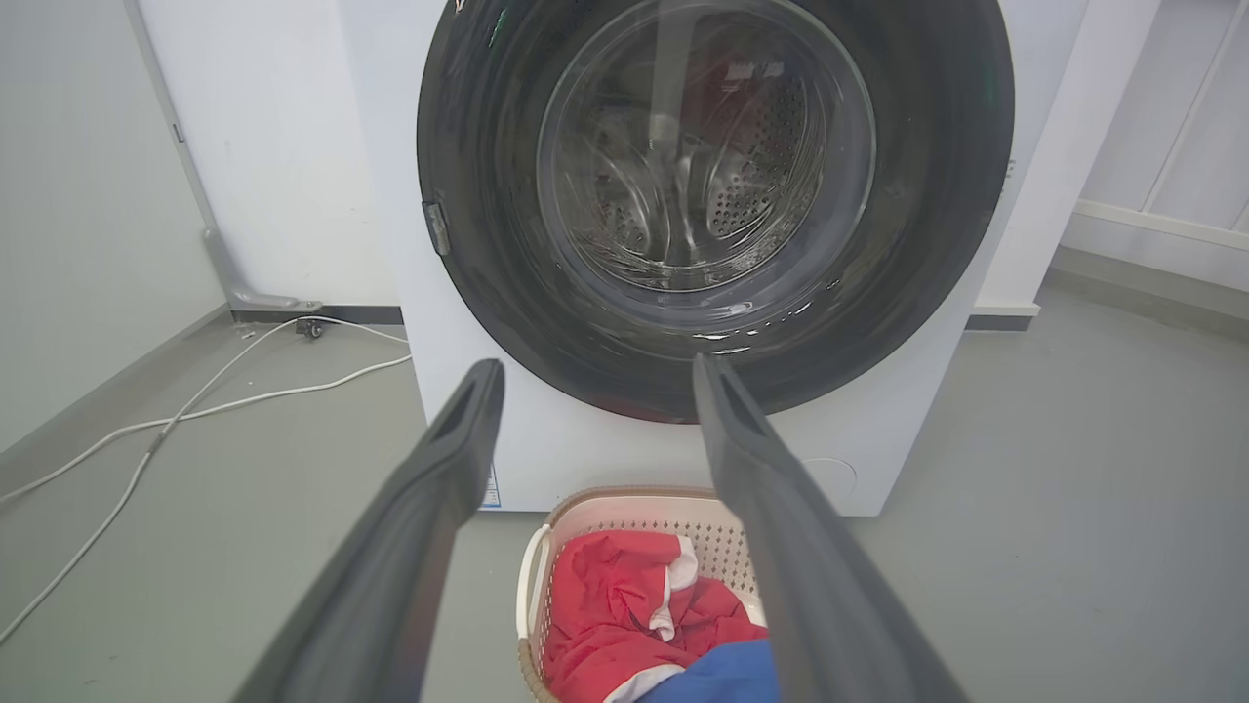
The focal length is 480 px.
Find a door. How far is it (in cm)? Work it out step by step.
Pixel: (468, 147)
Endpoints: (424, 211), (989, 211)
Apparent size = 989 - 424 = 565 px
Actual size: about 48.6 cm
Distance = focal length * actual size / apparent size = 480 * 48.6 / 565 = 41.3 cm
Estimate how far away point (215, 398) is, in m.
0.938
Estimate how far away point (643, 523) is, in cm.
56.6
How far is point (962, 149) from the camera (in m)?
0.379
